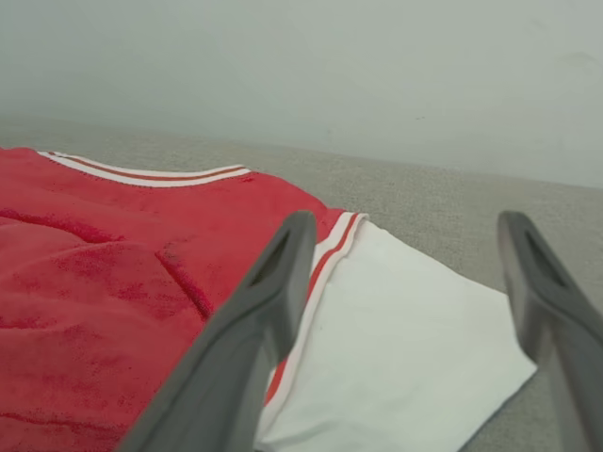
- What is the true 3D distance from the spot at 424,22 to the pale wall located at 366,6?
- Straight line: 6.2 cm.
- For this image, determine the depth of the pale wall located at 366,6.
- Maybe 45.5 cm.
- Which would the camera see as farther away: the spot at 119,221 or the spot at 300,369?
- The spot at 119,221 sits farther back.
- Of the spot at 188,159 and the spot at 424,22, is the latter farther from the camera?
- Yes.
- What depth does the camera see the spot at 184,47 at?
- I'd estimate 54.4 cm.
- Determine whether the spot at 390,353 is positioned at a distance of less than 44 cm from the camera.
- Yes.
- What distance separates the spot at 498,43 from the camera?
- Estimated at 43.1 cm.
